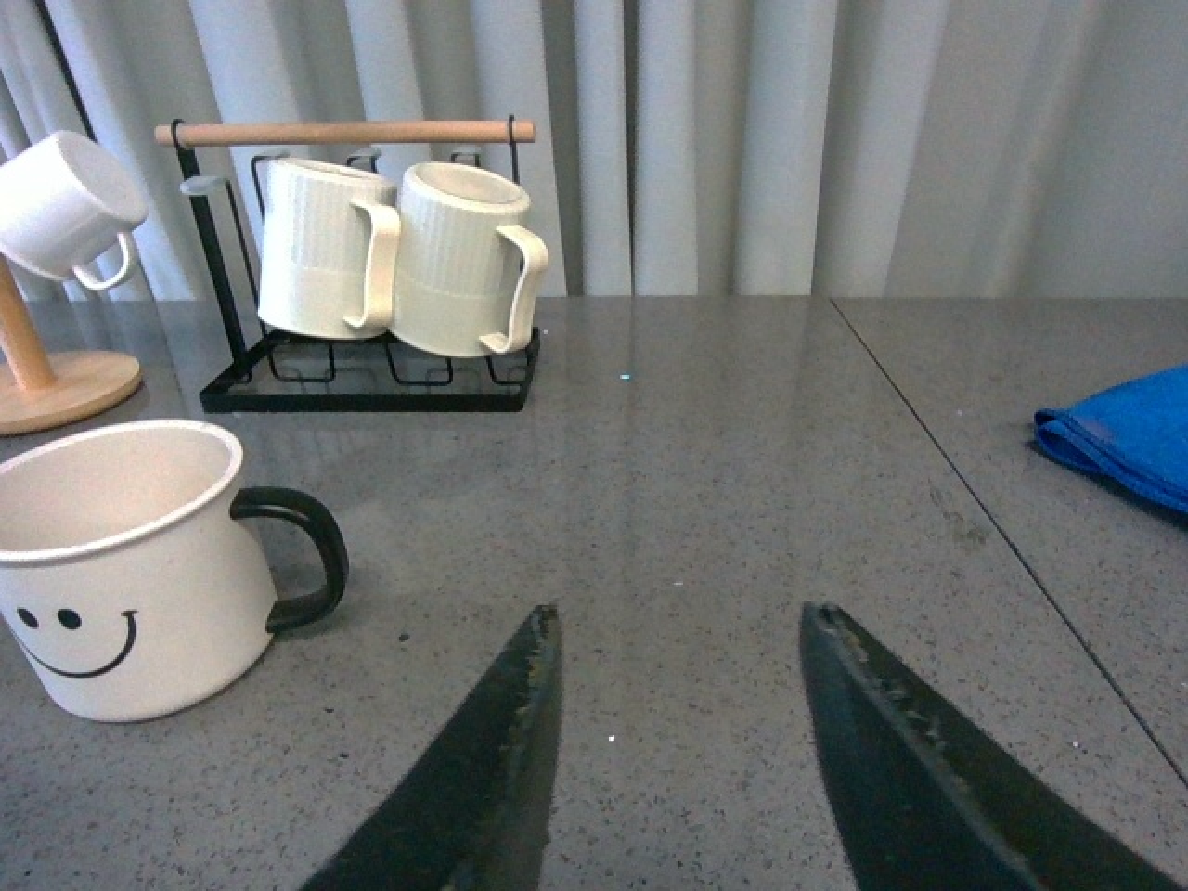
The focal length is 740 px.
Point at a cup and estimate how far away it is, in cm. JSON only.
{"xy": [138, 593], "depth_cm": 24.6}
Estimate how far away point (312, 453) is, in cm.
45.6
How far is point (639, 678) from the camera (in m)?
0.296
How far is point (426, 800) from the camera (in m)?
0.065
